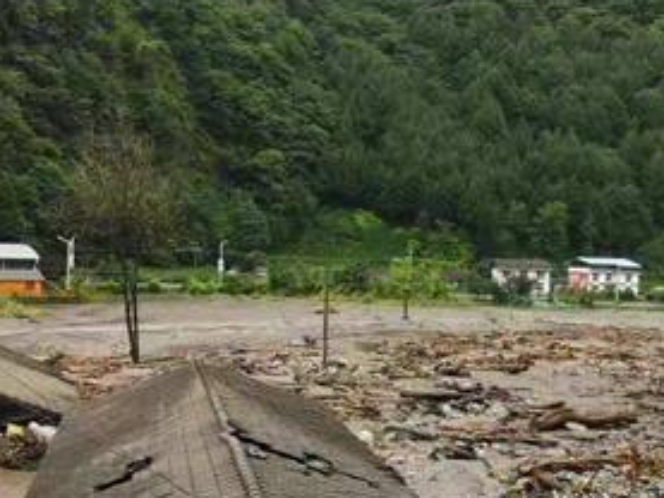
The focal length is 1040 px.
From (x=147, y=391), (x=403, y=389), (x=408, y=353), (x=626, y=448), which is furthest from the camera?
(x=408, y=353)

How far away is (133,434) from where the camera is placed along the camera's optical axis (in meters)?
16.4

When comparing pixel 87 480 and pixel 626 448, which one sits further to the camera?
pixel 626 448

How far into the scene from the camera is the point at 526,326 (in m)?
78.5

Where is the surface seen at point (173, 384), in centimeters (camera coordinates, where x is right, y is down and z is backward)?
(-289, 249, -1884)

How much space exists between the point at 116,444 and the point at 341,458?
3.58 metres

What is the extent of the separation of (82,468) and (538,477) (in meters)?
11.3

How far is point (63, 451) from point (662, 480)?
44.0 ft

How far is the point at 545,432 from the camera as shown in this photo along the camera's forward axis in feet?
98.8

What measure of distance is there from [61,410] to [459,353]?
30.7 meters

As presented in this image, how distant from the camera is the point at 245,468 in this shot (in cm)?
1191

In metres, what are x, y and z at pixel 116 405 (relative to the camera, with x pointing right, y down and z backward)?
(-4.29, 3.14, -20.51)

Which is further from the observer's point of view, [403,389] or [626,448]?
[403,389]

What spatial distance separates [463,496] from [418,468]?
3.06 meters

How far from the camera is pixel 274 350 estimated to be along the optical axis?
54.2 metres

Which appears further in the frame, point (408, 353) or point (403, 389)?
point (408, 353)

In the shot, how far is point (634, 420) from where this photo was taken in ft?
104

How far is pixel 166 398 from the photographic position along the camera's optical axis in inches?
712

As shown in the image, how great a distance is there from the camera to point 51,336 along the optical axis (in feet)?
199

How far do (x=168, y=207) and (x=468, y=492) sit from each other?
101 feet

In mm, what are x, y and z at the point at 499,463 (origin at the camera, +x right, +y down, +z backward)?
(4228, 5419, -25774)

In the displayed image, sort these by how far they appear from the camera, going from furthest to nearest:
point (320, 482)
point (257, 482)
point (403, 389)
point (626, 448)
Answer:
point (403, 389) → point (626, 448) → point (320, 482) → point (257, 482)

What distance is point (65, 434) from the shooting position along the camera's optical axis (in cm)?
1979
